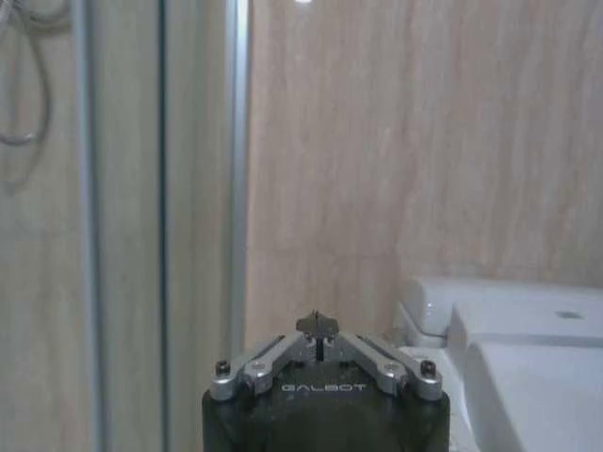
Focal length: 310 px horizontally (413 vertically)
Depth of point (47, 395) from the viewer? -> 73.4 centimeters
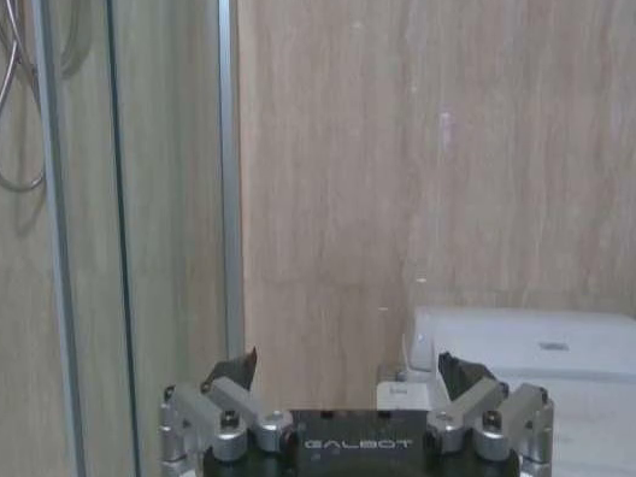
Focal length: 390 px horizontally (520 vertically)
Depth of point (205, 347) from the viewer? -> 85.4 centimeters
